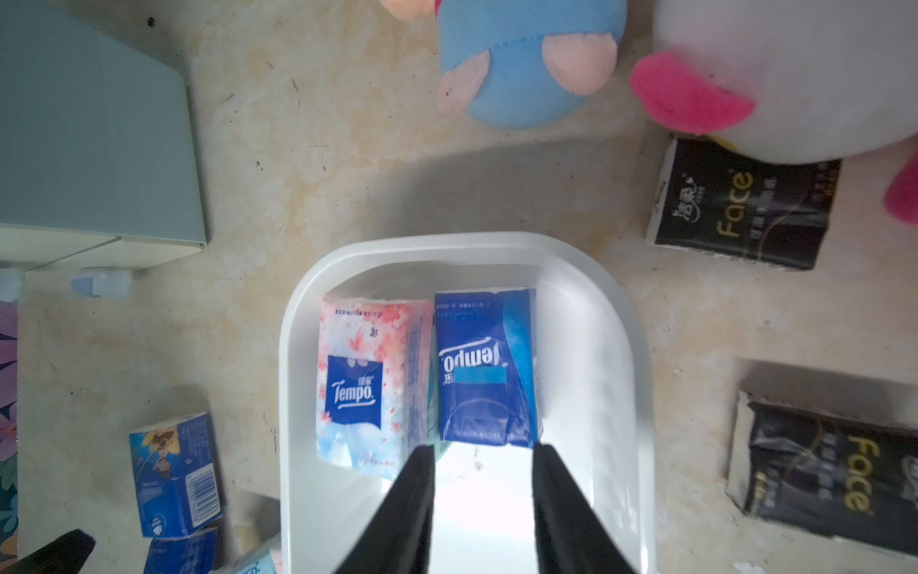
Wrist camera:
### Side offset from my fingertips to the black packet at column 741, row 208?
116 mm to the right.

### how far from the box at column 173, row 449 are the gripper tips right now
256 mm.

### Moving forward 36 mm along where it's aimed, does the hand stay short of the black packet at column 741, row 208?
Yep.

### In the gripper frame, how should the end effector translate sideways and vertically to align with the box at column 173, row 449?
211 mm to the left; 113 mm down.

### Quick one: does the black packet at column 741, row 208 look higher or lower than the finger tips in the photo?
Higher.

